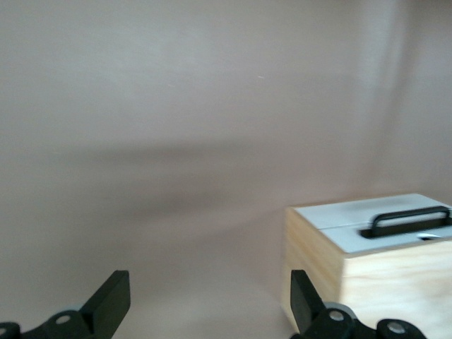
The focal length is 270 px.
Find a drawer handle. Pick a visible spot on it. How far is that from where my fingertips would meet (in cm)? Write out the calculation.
Where the fingertips would meet: pixel (211, 276), depth ≈ 16.4 cm
Drawer handle: pixel (376, 231), depth ≈ 44.4 cm
Forward = object depth - fingertip depth = 44.4 - 16.4 = 28.0 cm
Right of the fingertips ≈ 25.2 cm
Down from the fingertips ≈ 3.4 cm
Straight-line distance = √(forward² + right² + down²) = √(28.0² + 25.2² + 3.4²) = 37.8 cm
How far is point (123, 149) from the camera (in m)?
0.470
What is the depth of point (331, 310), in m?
0.108
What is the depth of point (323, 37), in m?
0.499
